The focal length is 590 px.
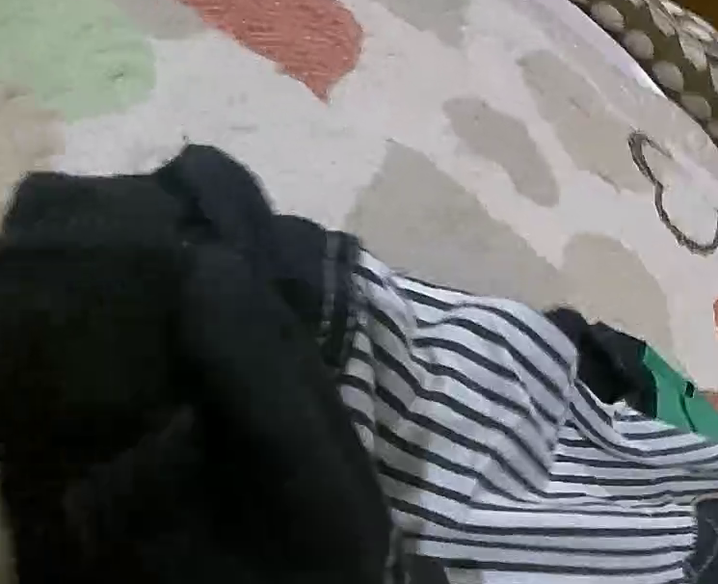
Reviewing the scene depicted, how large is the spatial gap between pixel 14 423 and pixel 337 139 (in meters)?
0.169

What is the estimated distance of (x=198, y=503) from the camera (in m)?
0.069

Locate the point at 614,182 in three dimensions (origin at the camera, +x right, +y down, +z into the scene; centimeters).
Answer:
(15.6, -6.9, 33.6)

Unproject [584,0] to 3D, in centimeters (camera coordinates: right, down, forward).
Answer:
(24.6, -31.7, 55.2)

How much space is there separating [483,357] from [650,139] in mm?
369

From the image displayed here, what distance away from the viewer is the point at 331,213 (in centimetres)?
18.5

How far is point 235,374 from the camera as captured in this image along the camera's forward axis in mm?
68

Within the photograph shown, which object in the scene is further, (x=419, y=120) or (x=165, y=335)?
(x=419, y=120)

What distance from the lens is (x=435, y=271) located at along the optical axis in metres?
0.196

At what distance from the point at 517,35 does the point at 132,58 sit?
29.3 cm

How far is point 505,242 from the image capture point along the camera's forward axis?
0.753 ft

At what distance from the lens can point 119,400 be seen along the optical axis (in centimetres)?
6.2

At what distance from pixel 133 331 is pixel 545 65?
1.269 ft

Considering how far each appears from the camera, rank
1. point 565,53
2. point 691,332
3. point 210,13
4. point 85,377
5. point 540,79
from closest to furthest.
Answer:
point 85,377 → point 210,13 → point 691,332 → point 540,79 → point 565,53

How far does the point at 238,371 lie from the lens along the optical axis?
0.069m

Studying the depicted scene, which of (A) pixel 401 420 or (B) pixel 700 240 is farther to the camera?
(B) pixel 700 240

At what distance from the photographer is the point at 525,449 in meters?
0.142

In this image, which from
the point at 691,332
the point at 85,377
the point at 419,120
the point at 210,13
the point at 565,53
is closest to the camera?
the point at 85,377

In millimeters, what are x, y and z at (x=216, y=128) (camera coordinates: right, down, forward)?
(-44, -53, 180)

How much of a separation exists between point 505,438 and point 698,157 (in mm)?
511

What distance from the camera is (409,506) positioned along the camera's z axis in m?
0.123

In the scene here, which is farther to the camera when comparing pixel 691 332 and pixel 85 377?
pixel 691 332

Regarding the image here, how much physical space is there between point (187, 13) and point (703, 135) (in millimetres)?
584
